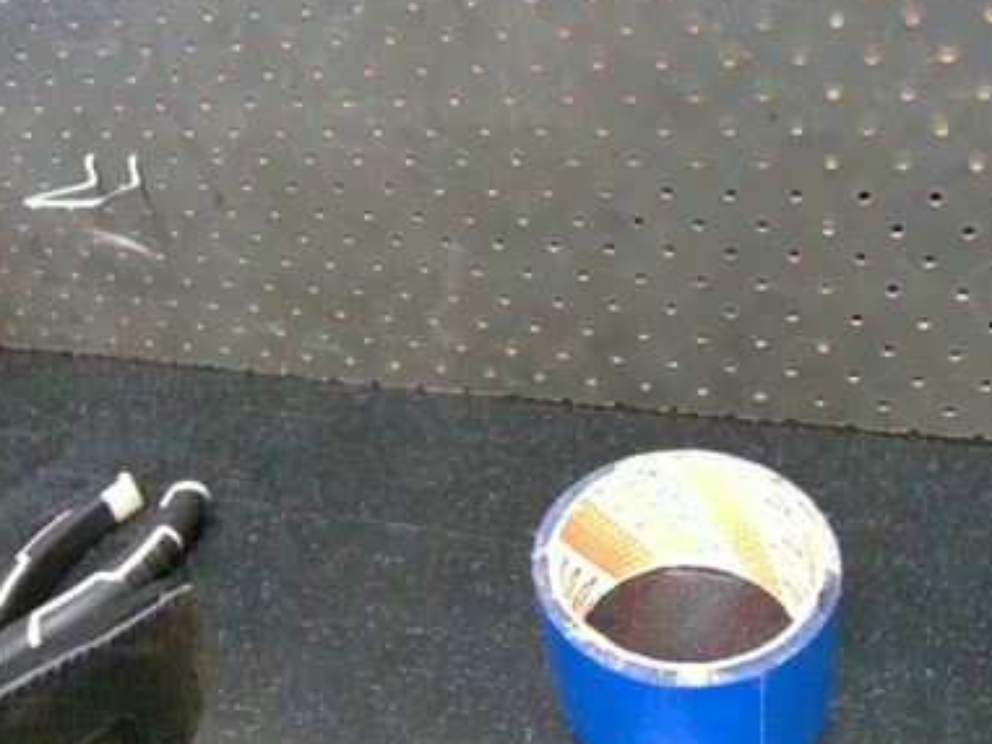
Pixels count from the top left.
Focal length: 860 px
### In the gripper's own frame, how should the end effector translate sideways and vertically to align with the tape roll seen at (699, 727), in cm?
Right: 2.2 centimetres, down: 12.3 centimetres.

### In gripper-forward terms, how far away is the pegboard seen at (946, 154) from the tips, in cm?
24.2 centimetres.

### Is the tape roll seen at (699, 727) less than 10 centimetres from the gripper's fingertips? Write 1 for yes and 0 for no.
0

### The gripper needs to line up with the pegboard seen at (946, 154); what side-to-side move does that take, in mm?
Right: 121 millimetres.

